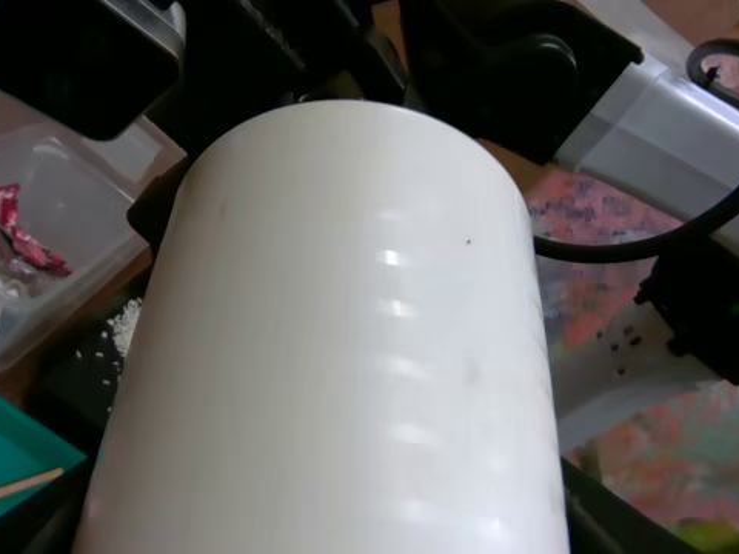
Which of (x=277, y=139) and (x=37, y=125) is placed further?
(x=37, y=125)

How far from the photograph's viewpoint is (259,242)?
7.1cm

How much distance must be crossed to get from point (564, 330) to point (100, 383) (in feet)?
2.745

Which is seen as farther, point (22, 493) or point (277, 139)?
point (22, 493)

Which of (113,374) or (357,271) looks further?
(113,374)

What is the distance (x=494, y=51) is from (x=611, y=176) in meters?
0.093

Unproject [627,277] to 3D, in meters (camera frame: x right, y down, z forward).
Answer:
(0.470, 0.001, 0.954)

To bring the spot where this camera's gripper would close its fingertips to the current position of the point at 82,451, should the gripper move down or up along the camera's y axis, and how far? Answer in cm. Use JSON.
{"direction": "down", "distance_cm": 10.2}

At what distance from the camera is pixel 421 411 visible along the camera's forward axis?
2.40 inches

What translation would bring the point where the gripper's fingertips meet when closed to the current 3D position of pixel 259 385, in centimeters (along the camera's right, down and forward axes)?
(-0.4, -2.1, -3.5)

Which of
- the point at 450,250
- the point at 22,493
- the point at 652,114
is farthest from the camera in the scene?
the point at 22,493

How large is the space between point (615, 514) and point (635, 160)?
21.2cm

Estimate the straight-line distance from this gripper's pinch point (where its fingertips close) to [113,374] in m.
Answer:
0.412

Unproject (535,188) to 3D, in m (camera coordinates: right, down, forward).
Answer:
(0.308, -0.166, 0.965)

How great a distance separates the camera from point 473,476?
6.0 cm

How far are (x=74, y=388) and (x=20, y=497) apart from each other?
0.302 feet

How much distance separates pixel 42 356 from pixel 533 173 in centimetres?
84.4

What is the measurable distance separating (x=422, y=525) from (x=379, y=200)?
0.142ft

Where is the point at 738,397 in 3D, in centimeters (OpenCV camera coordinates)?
(63.2, 20.8, 90.6)

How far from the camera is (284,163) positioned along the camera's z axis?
3.02 inches

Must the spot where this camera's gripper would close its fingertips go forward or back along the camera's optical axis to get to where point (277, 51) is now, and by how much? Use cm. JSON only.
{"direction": "forward", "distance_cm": 4.3}

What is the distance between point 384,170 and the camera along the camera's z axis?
7.8 centimetres

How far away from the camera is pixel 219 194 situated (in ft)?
0.259

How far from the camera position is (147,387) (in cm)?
6.6

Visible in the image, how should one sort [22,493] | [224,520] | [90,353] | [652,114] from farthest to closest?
[90,353] → [22,493] → [652,114] → [224,520]

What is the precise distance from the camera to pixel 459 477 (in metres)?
0.059

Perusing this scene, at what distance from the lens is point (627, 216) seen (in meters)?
0.949
